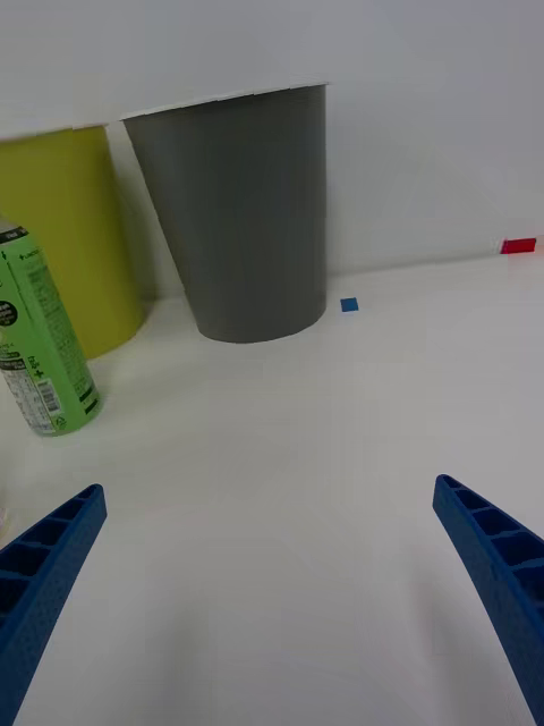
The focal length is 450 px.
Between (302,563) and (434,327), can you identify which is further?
(434,327)

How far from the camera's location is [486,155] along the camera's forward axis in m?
0.54

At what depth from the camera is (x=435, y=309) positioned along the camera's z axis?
485mm

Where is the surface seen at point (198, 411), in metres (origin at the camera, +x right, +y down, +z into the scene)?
(-0.061, 0.041, 0.383)

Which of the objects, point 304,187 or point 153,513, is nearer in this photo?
point 153,513

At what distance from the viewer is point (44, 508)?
0.31 meters

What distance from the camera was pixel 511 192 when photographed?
1.831 feet

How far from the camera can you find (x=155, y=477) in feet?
1.04

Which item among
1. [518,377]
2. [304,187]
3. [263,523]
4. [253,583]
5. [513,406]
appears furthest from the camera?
[304,187]

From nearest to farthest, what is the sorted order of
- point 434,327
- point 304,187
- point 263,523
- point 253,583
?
point 253,583, point 263,523, point 304,187, point 434,327

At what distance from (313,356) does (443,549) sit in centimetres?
23.1

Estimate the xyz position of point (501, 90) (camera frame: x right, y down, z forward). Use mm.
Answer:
(262, -310, 499)

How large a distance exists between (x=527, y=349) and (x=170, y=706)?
0.37 m

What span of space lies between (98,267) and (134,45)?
9.80 inches

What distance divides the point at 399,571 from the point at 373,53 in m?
0.52

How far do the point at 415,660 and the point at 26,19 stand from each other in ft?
2.17

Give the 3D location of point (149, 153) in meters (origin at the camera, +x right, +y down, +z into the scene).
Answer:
(-0.109, -0.189, 0.397)

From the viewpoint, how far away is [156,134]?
1.235ft

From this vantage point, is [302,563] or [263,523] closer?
[302,563]

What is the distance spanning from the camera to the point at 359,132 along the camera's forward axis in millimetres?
523

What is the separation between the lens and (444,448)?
0.988 feet

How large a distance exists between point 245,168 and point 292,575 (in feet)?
1.05

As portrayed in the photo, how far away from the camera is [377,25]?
0.47 meters
